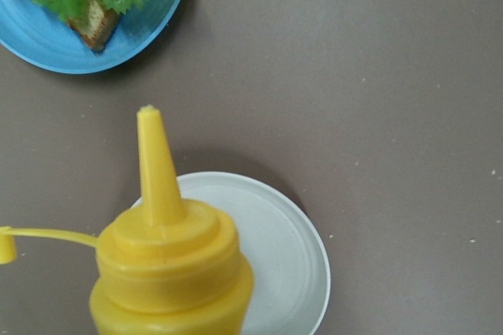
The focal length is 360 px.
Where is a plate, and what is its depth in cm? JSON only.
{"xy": [281, 243], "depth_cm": 32.3}
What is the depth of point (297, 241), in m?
0.318
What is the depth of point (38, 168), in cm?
35.8
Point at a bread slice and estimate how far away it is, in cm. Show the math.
Position in the image: (96, 29)
Edge pixels: (82, 38), (110, 9)
Size in the image = √((110 - 82)² + (38 - 9)²) = 40 px
Actual size ≈ 3.3 cm
Depth = focal length × actual size / size in the image = 360 × 3.3 / 40 = 29.7 cm
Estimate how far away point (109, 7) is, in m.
0.281
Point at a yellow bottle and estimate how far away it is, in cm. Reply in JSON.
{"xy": [171, 295], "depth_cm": 9.8}
